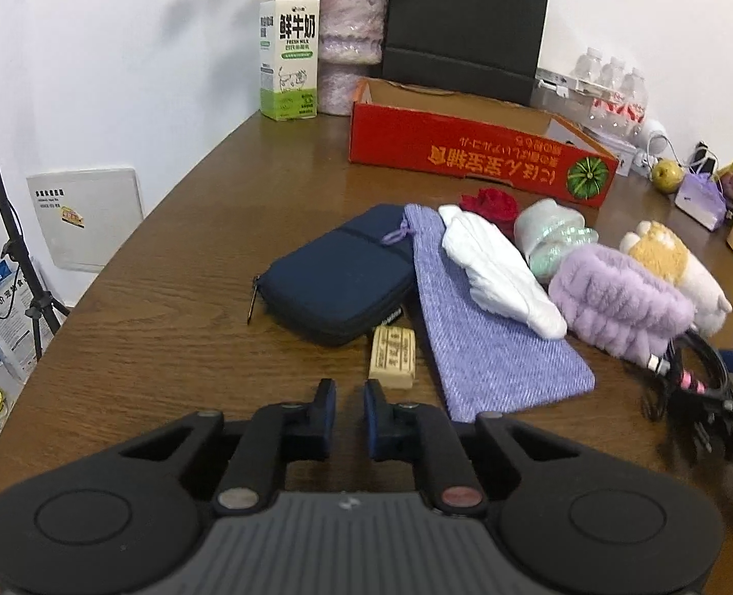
What's the difference between how far the spot at pixel x=496, y=61 is and how far the spot at pixel x=644, y=447 is from the camera in centimetres? Leave out the unit. 34.7
What's the difference between how far the spot at pixel x=470, y=60 is and how far the spot at pixel x=137, y=247 is from the camera in centimetres? Leave out the unit. 26.2
What's the difference between how far the spot at pixel x=456, y=227 is and how far the spot at pixel x=262, y=402 is from the camera in centimetres? Leave out the unit. 6.2
What is the distance between the spot at pixel x=644, y=447 and the spot at pixel x=262, y=402, measured point to point in centimetres? Leave out the unit. 21.2
At what distance from the camera does the spot at pixel x=220, y=204 appear in centimetres? Leave out the unit. 31.6
